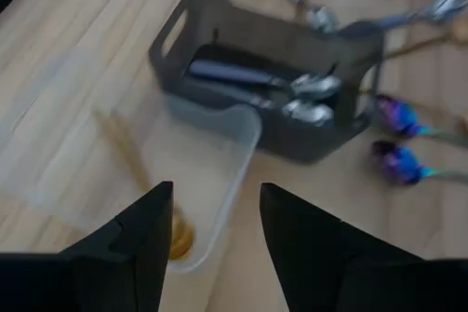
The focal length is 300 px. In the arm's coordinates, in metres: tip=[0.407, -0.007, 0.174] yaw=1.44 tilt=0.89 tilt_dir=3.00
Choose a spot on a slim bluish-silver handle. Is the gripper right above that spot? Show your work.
Slim bluish-silver handle: at (212, 69)
Where the gripper would land: (206, 273)
Offset right in the picture ≈ 0.012 m
Offset up in the picture ≈ 0.216 m
Picture right, in the arm's axes = (cos(yaw), sin(yaw)) = (cos(1.44), sin(1.44)) = (0.130, 0.991)
Picture up, in the arm's axes = (-sin(yaw), cos(yaw)) = (-0.991, 0.130)
Move = offset right · picture right + offset up · picture up = 0.012 · (0.130, 0.991) + 0.216 · (-0.991, 0.130) = (-0.212, 0.040) m
New position = tip + move = (0.407, -0.007) + (-0.212, 0.040) = (0.195, 0.033) m
Distance to move = √((-0.212)² + 0.040²) = 0.216 m
Lined up (within 0.02 m)? 0.216 ≥ 0.02, so no
